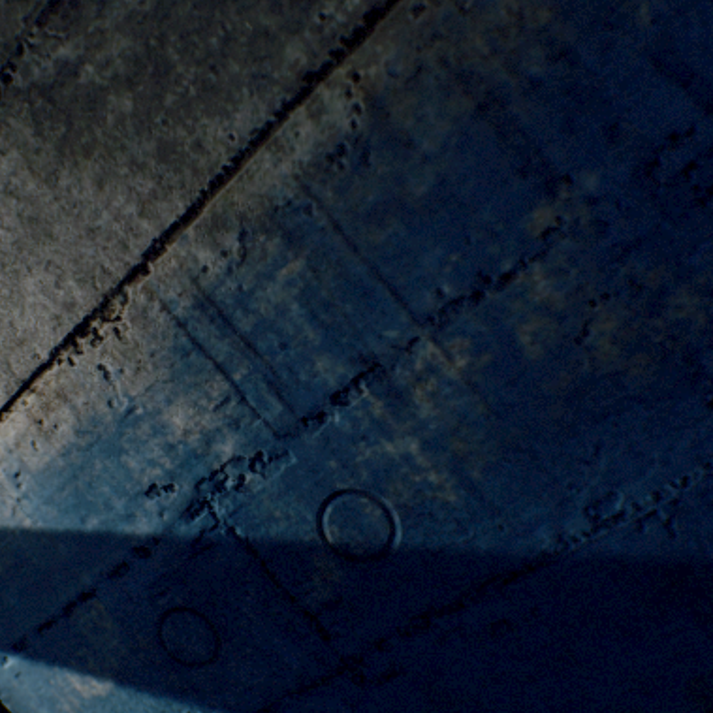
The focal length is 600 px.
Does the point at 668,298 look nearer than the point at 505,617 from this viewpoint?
Yes

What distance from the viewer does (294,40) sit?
0.76 m

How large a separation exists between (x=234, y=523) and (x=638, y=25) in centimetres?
81

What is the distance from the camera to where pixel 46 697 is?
3.46 ft

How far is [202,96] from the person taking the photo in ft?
2.60

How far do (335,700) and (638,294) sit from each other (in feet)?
2.45

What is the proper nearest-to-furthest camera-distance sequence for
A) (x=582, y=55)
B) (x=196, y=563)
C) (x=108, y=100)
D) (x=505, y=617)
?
1. (x=582, y=55)
2. (x=108, y=100)
3. (x=505, y=617)
4. (x=196, y=563)

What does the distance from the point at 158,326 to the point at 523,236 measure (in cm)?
51

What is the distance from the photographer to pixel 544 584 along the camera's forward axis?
2.82ft

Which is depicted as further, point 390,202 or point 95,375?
point 95,375

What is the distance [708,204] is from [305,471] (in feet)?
1.92

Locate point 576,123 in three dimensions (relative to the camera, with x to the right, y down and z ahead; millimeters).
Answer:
(241, -262, 742)

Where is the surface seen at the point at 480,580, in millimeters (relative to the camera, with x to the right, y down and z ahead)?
(169, 319, 873)

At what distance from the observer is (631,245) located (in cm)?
76

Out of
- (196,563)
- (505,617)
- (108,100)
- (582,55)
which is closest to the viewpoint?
(582,55)

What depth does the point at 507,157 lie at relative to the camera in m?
0.76

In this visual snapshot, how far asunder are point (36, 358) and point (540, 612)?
85 centimetres

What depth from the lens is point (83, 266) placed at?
0.86 meters

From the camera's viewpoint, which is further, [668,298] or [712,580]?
[712,580]

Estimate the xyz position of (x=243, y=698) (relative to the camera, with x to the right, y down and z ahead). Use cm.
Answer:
(-20, 59, 98)

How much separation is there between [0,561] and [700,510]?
3.63 ft

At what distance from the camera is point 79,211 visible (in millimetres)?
848

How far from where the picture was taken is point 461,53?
2.44 feet
